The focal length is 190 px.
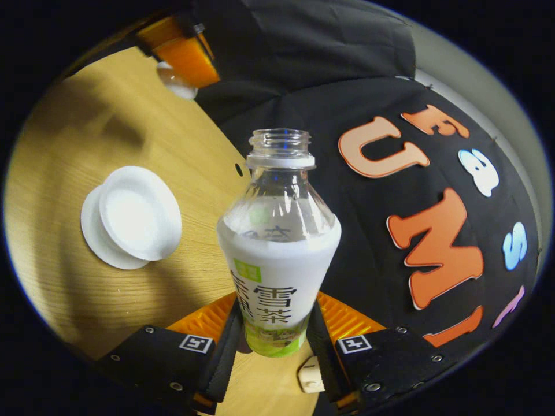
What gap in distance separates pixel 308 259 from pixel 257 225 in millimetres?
25

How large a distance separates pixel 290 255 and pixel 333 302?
0.263 feet

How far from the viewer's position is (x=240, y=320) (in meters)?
0.103

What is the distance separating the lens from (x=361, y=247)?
1.628ft

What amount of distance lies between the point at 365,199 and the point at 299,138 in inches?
21.08

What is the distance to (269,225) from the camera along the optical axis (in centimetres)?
7.1

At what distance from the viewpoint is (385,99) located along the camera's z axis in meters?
0.646

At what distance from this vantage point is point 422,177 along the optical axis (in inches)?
18.85

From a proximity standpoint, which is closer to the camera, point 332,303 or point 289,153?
point 289,153

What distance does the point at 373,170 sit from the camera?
560 millimetres

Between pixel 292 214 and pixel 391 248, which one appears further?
pixel 391 248

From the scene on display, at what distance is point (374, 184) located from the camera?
0.538 meters

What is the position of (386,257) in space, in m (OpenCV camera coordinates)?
(0.317, 0.160, 0.452)

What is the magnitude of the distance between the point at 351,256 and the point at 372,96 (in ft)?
2.755

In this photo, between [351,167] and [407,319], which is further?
[351,167]

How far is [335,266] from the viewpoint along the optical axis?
1.658 feet

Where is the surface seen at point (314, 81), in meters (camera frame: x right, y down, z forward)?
(0.173, -0.671, 0.659)

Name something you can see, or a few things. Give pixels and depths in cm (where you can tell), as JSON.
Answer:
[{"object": "uncapped bottle", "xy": [278, 242], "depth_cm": 6.7}, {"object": "lid", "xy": [175, 88]}, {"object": "teacup", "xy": [134, 215]}]
